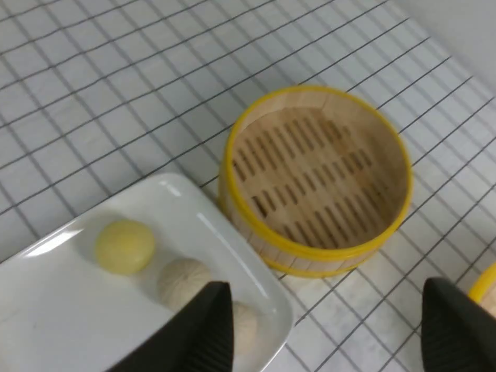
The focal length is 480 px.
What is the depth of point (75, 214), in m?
0.517
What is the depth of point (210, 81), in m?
0.647
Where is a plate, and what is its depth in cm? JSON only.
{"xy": [62, 315], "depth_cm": 46.0}
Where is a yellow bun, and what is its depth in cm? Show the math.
Pixel: (125, 240)
Endpoints: (120, 274), (129, 220)
Size in pixels = sqrt((129 - 120)^2 + (274 - 220)^2) = 55 px
True size ≈ 5.4 cm
Depth = focal length * true size / size in pixels = 480 * 5.4 / 55 = 47.1 cm
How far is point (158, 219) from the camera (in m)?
0.526
